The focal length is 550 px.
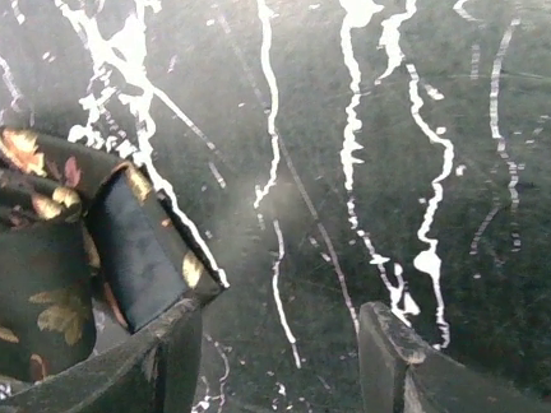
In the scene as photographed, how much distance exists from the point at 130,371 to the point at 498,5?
10.6 centimetres

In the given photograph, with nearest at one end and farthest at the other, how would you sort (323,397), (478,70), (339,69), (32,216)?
(478,70) → (339,69) → (323,397) → (32,216)

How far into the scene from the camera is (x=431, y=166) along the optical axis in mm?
141

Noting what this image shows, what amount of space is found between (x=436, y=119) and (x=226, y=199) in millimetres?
79

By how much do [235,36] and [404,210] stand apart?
0.071 m

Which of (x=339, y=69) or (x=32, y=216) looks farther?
(x=32, y=216)

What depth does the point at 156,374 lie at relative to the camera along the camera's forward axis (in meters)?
0.107

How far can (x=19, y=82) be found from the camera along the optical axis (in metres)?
0.239

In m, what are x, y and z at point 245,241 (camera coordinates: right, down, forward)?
(-0.010, 0.012, 0.189)

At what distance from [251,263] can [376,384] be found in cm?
8.0

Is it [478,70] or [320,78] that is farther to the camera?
[320,78]

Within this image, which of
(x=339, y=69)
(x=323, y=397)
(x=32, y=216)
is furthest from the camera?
(x=32, y=216)

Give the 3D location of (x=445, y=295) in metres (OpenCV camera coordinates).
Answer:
(0.047, 0.025, 0.149)

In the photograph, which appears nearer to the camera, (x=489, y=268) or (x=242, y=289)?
(x=489, y=268)

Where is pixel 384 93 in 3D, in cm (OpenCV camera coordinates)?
(2.8, -2.9, 14.3)

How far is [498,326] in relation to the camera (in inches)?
5.62

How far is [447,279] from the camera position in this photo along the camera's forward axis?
0.148m

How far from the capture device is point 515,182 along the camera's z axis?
0.425ft

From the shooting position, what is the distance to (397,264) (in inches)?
6.14

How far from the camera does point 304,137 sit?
162 millimetres

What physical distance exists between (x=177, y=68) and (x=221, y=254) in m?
0.064

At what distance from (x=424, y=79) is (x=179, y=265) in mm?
114

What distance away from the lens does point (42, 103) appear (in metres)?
0.234
